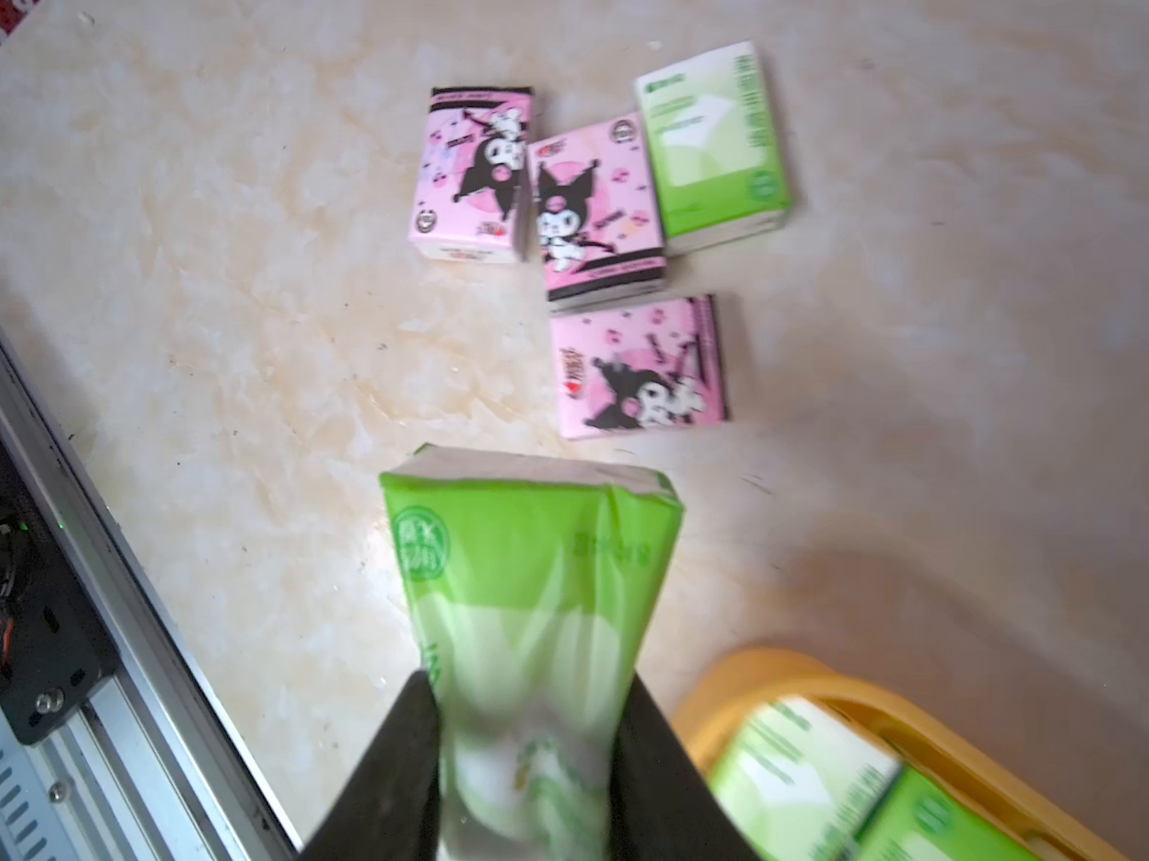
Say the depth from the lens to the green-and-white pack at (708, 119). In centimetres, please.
Around 21.4 cm.

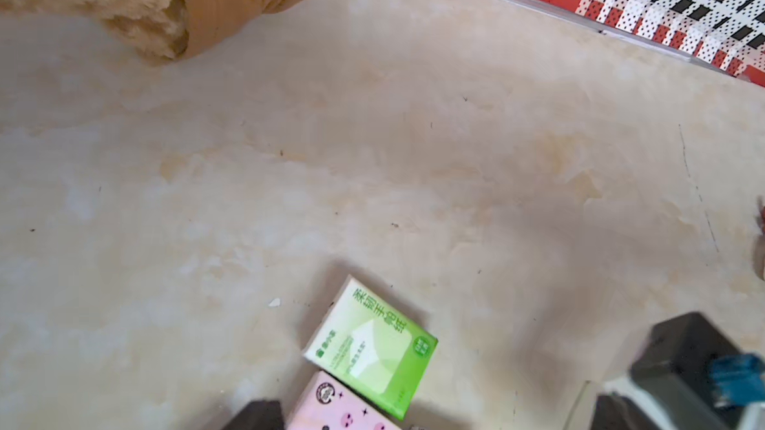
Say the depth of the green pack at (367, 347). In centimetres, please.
Around 27.6 cm.

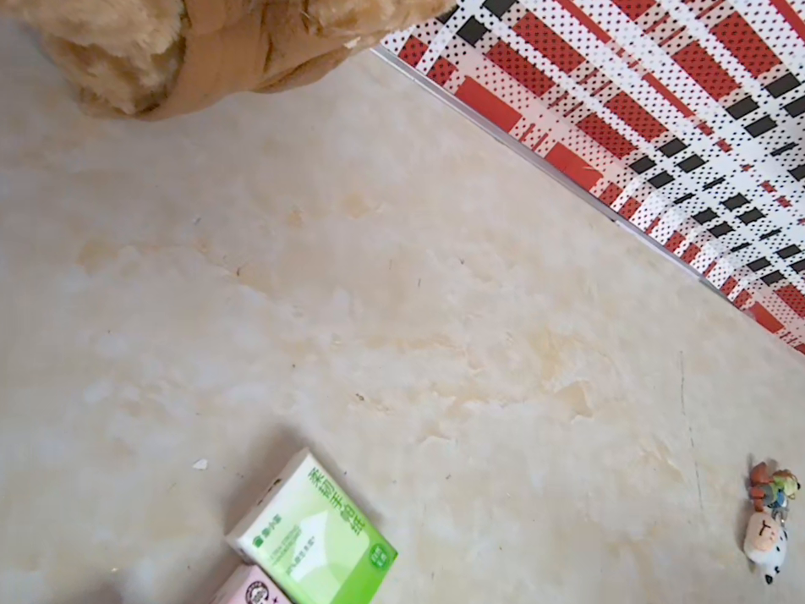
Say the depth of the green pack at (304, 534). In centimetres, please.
Around 27.9 cm.

